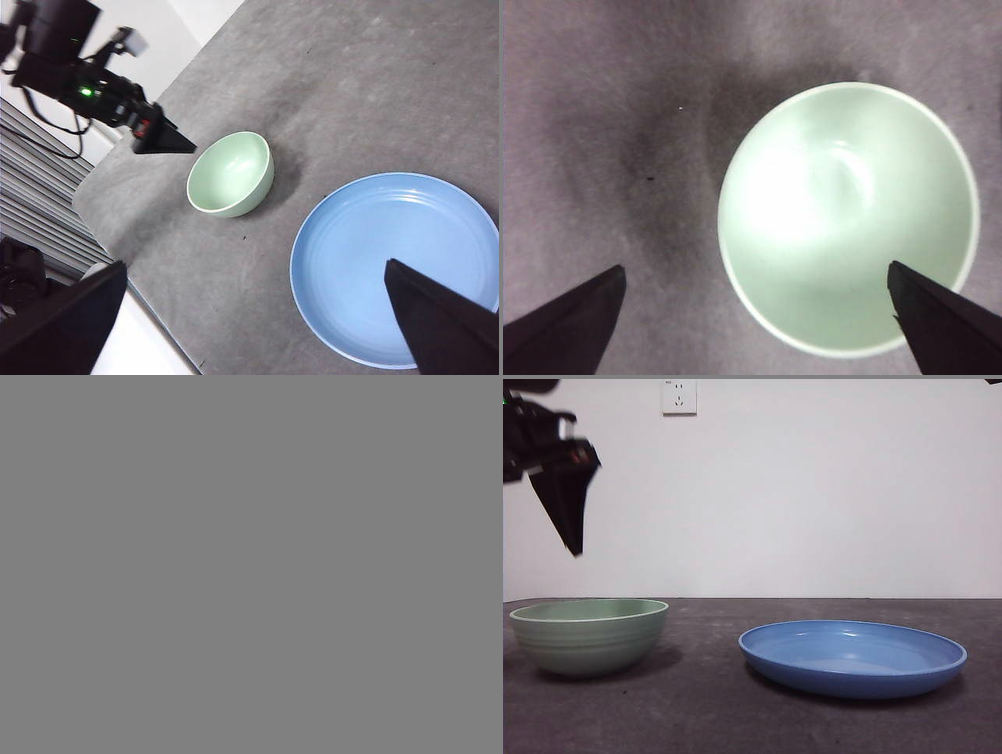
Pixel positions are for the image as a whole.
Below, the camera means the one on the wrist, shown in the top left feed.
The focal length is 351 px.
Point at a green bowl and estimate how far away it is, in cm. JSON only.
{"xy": [231, 174], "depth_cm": 55.0}
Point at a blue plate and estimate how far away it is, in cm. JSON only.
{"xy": [366, 250], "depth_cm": 37.3}
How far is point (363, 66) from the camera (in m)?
0.54
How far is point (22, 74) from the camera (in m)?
0.36
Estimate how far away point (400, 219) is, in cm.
37.4
